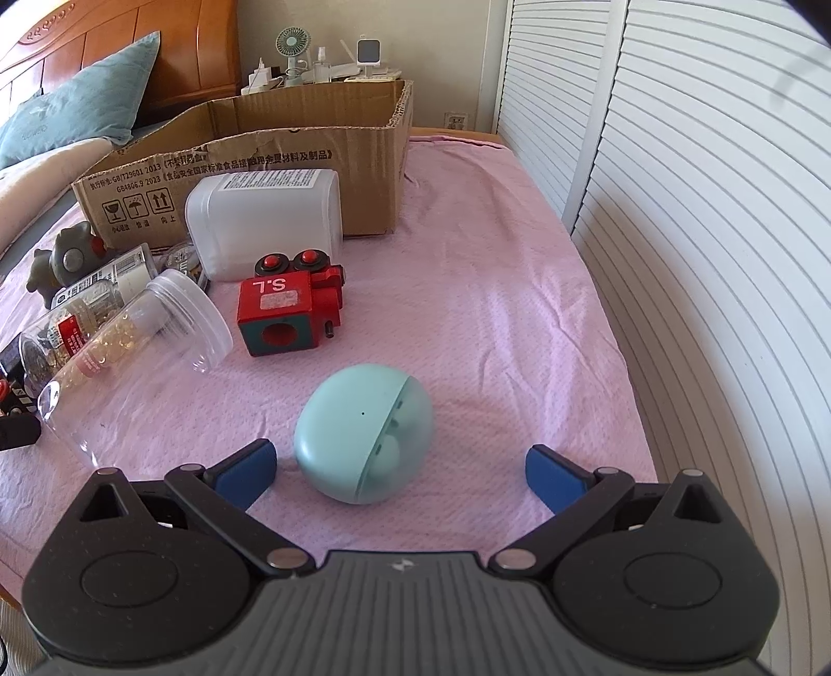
Would cropping away the right half of this picture keep the red block toy in view?
(A) yes (B) no
A
On a centred gripper, which side is a bumper pad against the red block toy least needed, left or right?
(A) left (B) right
B
